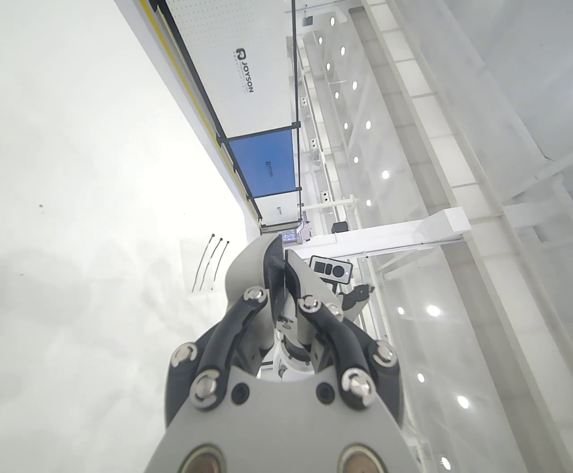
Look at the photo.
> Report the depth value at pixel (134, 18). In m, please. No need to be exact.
1.0 meters
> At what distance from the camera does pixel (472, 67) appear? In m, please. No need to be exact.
2.7 meters
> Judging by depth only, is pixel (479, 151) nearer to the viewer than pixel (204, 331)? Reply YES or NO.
NO
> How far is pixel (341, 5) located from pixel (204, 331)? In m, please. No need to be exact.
6.2 meters
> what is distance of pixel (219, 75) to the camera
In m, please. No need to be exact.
1.4 meters
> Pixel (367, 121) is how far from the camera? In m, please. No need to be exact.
4.3 meters
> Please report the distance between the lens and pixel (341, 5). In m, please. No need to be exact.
4.0 meters
